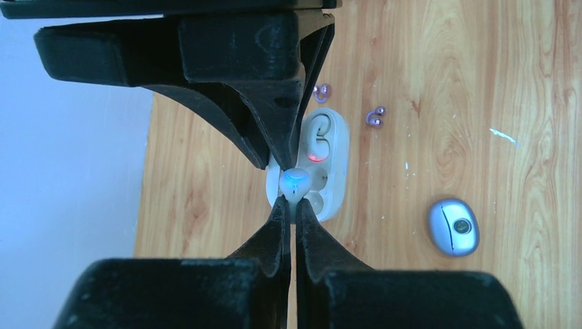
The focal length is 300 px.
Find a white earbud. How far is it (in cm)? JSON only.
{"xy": [318, 145], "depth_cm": 17.2}
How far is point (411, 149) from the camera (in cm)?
36.6
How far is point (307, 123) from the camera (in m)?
0.174
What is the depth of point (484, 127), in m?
0.333
